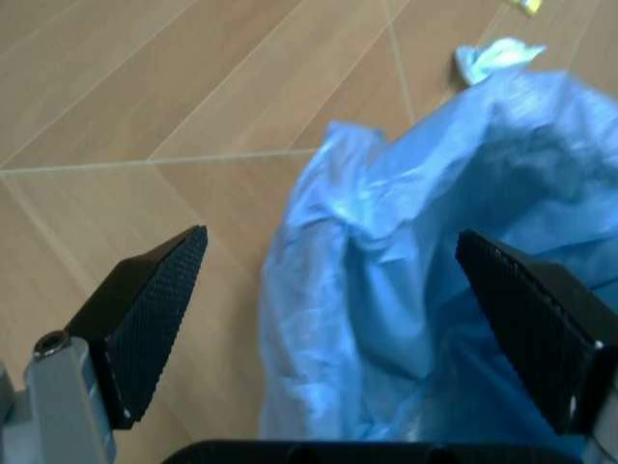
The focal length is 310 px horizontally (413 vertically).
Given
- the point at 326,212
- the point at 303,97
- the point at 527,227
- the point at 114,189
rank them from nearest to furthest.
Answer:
1. the point at 326,212
2. the point at 527,227
3. the point at 114,189
4. the point at 303,97

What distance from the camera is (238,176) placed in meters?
0.447

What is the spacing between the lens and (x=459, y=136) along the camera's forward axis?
182 mm

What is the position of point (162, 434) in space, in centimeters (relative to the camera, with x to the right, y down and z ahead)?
(-15.7, 16.4, 34.1)

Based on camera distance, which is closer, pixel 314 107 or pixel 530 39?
pixel 314 107

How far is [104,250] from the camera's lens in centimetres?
40.2

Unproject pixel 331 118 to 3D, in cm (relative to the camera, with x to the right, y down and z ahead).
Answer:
(4.1, -13.7, 48.6)

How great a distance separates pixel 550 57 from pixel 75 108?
0.804 metres

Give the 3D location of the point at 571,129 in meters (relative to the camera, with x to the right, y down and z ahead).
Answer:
(0.160, -0.048, 0.185)

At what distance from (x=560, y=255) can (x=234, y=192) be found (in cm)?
36.1

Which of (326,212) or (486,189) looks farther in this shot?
(486,189)

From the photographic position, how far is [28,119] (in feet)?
1.490

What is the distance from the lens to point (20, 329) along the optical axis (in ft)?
1.199

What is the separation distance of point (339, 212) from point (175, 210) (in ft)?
1.064

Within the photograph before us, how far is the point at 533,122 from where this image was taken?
7.36 inches

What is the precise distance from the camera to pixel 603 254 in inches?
7.48

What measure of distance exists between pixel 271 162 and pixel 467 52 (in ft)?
1.218

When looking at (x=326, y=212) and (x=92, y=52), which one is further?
(x=92, y=52)

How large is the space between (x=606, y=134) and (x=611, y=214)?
35 mm

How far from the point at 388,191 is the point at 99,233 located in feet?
1.291

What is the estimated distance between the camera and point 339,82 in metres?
0.510

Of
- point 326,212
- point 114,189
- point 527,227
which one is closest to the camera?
point 326,212

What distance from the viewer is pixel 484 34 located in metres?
0.567
